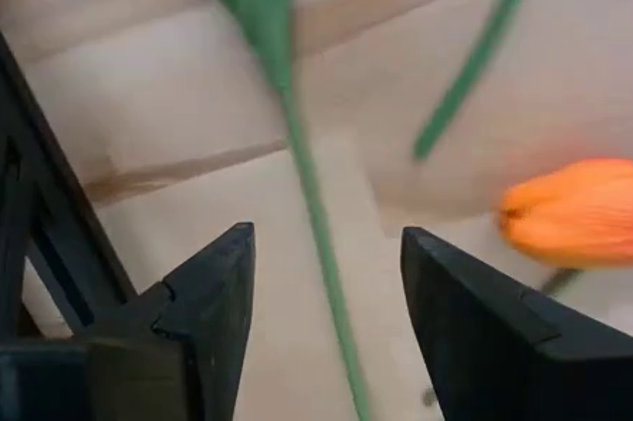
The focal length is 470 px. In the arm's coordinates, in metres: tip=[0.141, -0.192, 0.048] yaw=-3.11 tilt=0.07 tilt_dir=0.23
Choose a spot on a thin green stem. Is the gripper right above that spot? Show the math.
Thin green stem: pixel (317, 229)
Going straight down, the gripper lands at: (331, 166)
Error right in the picture ≈ -0.005 m
Error up in the picture ≈ -0.025 m
Picture right, in the arm's axes = (cos(yaw), sin(yaw)) = (cos(-3.11), sin(-3.11)) = (-1.000, -0.032)
Picture up, in the arm's axes = (-sin(yaw), cos(yaw)) = (0.032, -1.000)
Move = error right × picture right + error up × picture up = -0.005 × (-1.000, -0.032) + (-0.025) × (0.032, -1.000) = (0.004, 0.025) m
Goal = tip + move = (0.141, -0.192) + (0.004, 0.025) = (0.145, -0.167) m
Distance to move = √(0.004² + 0.025²) = 0.025 m
Lined up (within 0.02 m)? 0.025 ≥ 0.02, so no
